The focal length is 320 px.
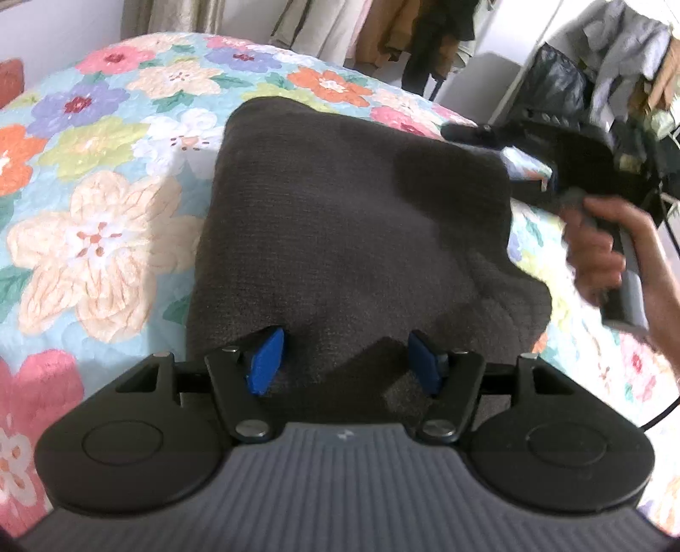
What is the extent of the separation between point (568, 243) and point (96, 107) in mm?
551

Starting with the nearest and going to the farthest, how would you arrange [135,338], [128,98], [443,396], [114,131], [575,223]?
1. [443,396]
2. [135,338]
3. [575,223]
4. [114,131]
5. [128,98]

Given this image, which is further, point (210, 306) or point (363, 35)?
point (363, 35)

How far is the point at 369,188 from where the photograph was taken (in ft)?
0.691

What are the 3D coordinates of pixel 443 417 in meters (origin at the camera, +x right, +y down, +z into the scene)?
(0.022, 0.034, 0.064)

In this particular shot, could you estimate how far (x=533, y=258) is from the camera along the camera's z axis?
1.349 ft

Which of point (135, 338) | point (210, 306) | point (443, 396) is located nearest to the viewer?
point (443, 396)

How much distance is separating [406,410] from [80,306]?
210mm

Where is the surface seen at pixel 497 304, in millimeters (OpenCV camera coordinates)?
(89, 22, 168)

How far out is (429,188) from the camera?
211 millimetres

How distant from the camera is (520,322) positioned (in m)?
0.164

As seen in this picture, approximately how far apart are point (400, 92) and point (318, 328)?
0.725 meters

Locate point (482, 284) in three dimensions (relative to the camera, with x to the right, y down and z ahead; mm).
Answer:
(81, 11, 175)

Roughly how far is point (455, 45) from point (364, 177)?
0.972 m

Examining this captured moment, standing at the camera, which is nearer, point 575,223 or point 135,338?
point 135,338

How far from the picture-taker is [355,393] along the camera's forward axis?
135mm

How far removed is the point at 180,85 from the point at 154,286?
0.361m

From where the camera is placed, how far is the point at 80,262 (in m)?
0.172

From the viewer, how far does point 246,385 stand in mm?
77

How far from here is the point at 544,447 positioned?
4.8 centimetres

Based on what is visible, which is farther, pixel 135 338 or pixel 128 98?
pixel 128 98

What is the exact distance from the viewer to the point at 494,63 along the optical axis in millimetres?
1125

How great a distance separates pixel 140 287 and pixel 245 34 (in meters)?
1.361
